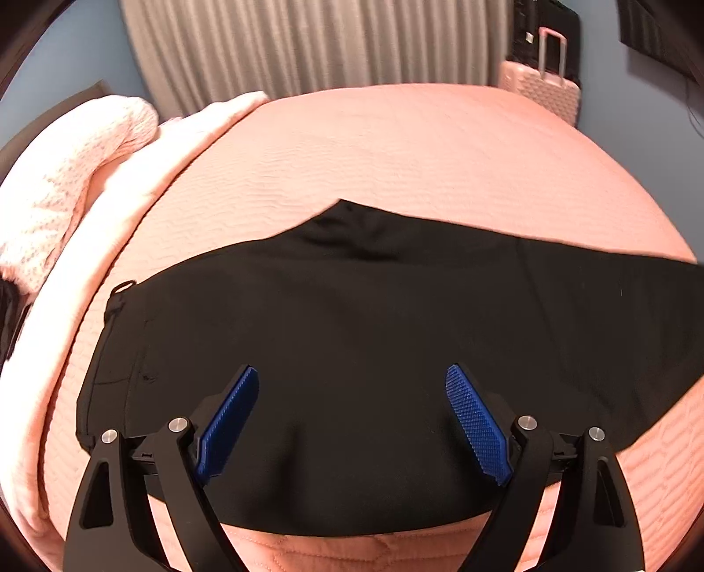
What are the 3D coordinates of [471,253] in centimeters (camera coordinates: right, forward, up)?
(11.7, 25.5, 4.4)

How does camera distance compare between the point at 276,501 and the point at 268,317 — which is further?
the point at 268,317

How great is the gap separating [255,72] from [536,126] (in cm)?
154.1

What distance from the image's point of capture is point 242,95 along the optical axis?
3.022ft

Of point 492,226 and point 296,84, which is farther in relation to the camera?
point 296,84

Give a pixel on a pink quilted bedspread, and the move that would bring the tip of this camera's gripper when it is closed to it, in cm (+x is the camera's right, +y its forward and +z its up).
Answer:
[395,150], offset (7.0, 29.2, 28.9)

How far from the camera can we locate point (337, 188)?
34.7 cm

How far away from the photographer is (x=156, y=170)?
1.549ft

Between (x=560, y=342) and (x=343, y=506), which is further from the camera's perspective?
(x=560, y=342)

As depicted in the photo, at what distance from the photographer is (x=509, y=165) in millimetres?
363

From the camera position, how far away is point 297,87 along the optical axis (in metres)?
1.24

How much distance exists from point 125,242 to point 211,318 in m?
0.34

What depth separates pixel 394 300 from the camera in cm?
22.9

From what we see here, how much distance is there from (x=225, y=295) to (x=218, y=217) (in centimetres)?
16.7

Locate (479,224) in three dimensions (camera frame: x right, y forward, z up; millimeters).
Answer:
(137, 274, 80)

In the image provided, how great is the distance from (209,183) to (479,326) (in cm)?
50.4

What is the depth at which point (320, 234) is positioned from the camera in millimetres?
276

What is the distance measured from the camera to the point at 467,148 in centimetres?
42.4
